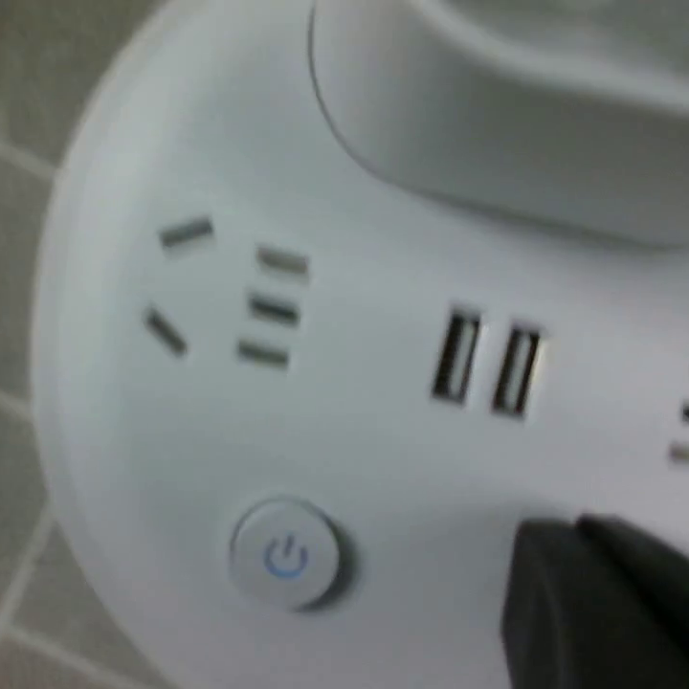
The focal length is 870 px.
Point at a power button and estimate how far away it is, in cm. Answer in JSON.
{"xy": [285, 554], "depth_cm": 12.7}
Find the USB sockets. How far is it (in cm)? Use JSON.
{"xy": [517, 371], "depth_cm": 12.7}
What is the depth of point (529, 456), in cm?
12.7
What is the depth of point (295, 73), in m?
0.125
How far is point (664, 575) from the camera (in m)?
0.101
